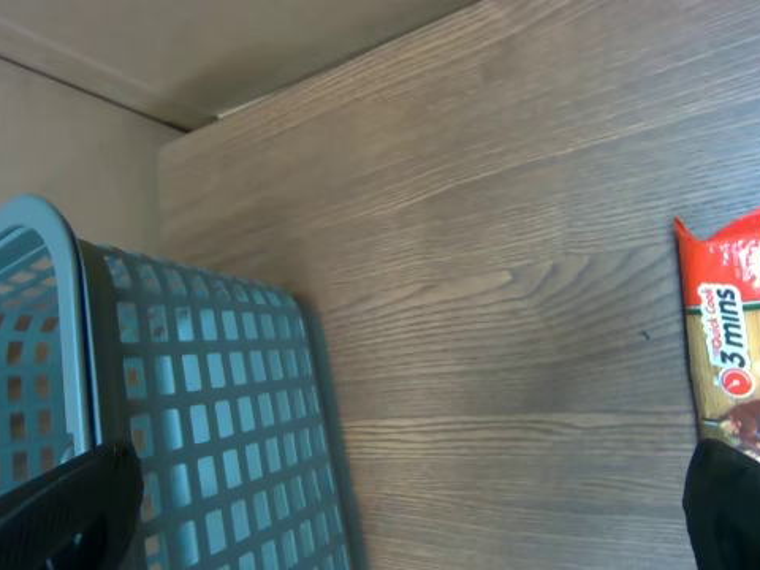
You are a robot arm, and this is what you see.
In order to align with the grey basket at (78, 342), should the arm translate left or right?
Left.
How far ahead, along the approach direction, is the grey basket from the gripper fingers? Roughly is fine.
171 mm.
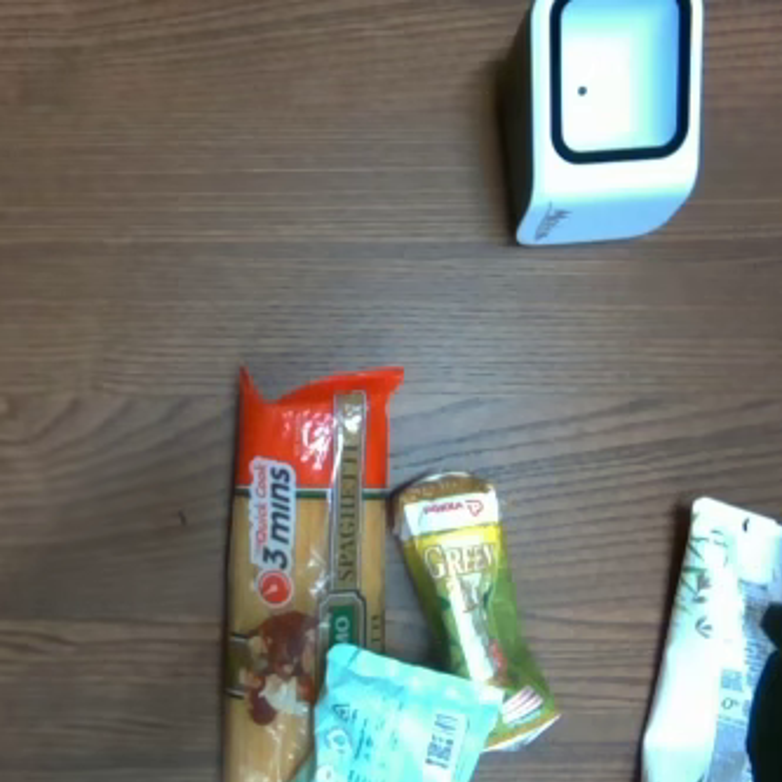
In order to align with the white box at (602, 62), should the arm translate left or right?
Right.
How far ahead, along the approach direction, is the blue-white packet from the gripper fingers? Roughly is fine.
188 mm.
